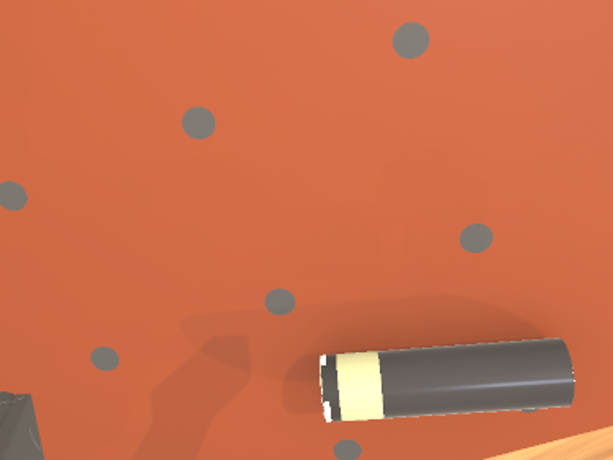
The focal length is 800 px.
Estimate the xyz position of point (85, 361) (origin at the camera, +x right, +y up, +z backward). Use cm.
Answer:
(-6.5, -3.9, -23.1)

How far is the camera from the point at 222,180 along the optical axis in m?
0.207

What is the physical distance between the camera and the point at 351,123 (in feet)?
0.658

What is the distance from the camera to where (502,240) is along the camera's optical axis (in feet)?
0.702

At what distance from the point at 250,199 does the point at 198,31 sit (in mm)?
45

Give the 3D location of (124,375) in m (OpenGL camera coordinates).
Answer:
(-0.054, -0.043, -0.233)

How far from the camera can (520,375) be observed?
21.2 centimetres

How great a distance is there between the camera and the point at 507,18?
19.0cm

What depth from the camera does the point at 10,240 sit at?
215mm

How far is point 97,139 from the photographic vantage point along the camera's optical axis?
0.664ft

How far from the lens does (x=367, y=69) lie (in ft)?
0.640
